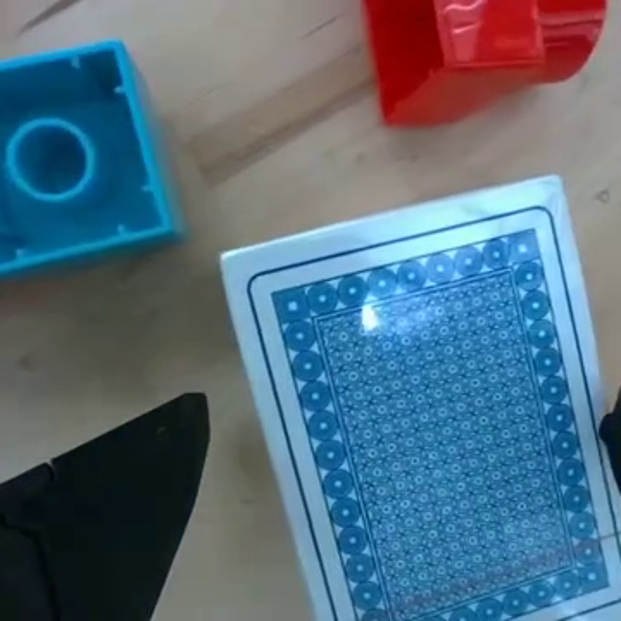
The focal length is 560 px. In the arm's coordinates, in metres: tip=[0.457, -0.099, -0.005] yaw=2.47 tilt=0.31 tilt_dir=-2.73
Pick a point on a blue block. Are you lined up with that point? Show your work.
Blue block: pixel (49, 152)
Spot straight below the gripper: (406, 412)
Offset right in the image ≈ -0.062 m
Offset up in the image ≈ 0.048 m
Image right, in the arm's axes = (cos(yaw), sin(yaw)) = (cos(2.47), sin(2.47)) = (-0.783, 0.622)
Image up, in the arm's axes = (-sin(yaw), cos(yaw)) = (-0.622, -0.783)
Move = offset right * image right + offset up * image up = -0.062 * (-0.783, 0.622) + 0.048 * (-0.622, -0.783) = (0.019, -0.076) m
New position = tip + move = (0.457, -0.099) + (0.019, -0.076) = (0.476, -0.175) m
Distance to move = sqrt(0.019^2 + (-0.076)^2) = 0.078 m
Lined up (within 0.02 m)? 0.078 >= 0.02, so no
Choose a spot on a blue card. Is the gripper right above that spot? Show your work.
Blue card: pixel (409, 311)
Spot straight below the gripper: (406, 412)
Offset right in the image ≈ -0.001 m
Offset up in the image ≈ 0.021 m
Image right, in the arm's axes = (cos(yaw), sin(yaw)) = (cos(2.47), sin(2.47)) = (-0.783, 0.622)
Image up, in the arm's axes = (-sin(yaw), cos(yaw)) = (-0.622, -0.783)
Move = offset right * image right + offset up * image up = -0.001 * (-0.783, 0.622) + 0.021 * (-0.622, -0.783) = (-0.012, -0.017) m
New position = tip + move = (0.457, -0.099) + (-0.012, -0.017) = (0.445, -0.116) m
Distance to move = sqrt((-0.012)^2 + (-0.017)^2) = 0.021 m
Lined up (within 0.02 m)? 0.021 >= 0.02, so no
